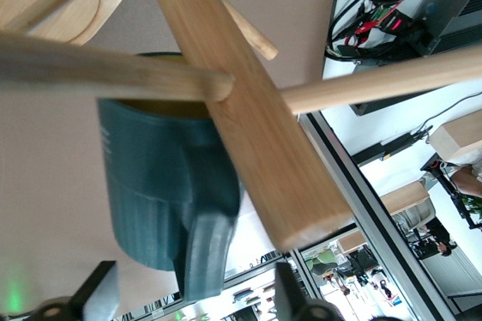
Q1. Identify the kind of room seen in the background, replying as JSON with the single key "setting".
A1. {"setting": "office or lab workspace"}

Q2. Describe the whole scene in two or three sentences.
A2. A dark teal mug hangs on a wooden rack with round pegs, seen close up at a tilted angle above a pale surface. Dark gripper fingertips show along the bottom edge, with a green glow at the lower left. Behind is a bright room with equipment, cables and a few people.

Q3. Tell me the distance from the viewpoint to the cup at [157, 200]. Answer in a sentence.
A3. From the lens, the cup at [157, 200] is about 13.2 cm away.

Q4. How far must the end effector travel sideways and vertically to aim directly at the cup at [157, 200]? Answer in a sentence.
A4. Before approaching the cup at [157, 200], the arm must first move 1.3 cm to the left and 4.9 cm up.

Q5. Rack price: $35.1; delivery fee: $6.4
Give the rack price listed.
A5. $35.1

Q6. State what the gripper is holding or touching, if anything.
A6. The gripper doesn't appear to be holding anything, as its fingers are apart with nothing clearly between them.

